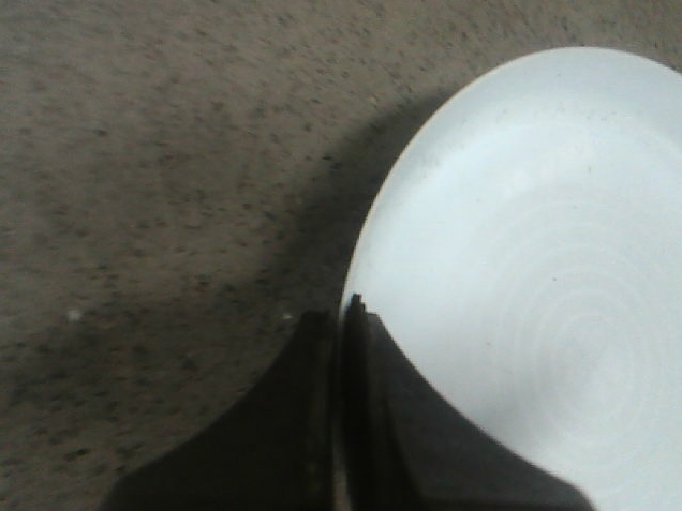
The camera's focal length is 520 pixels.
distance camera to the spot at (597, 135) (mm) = 190
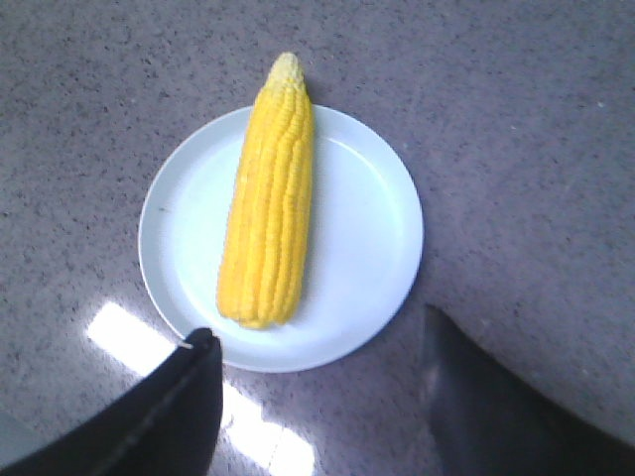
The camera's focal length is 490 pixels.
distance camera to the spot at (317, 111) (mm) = 342
